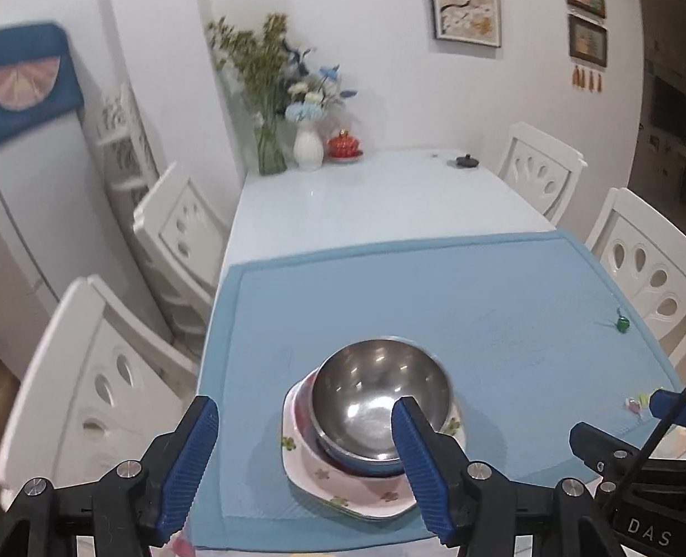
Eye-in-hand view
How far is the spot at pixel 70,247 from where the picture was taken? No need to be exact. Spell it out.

thirty inches

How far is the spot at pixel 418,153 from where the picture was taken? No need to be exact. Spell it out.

forty-two inches

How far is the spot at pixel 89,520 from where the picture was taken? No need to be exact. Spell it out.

two inches

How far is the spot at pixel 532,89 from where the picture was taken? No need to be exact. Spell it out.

thirty-nine inches

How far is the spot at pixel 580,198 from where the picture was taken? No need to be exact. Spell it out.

twenty-seven inches

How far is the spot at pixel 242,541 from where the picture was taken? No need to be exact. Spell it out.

nine inches

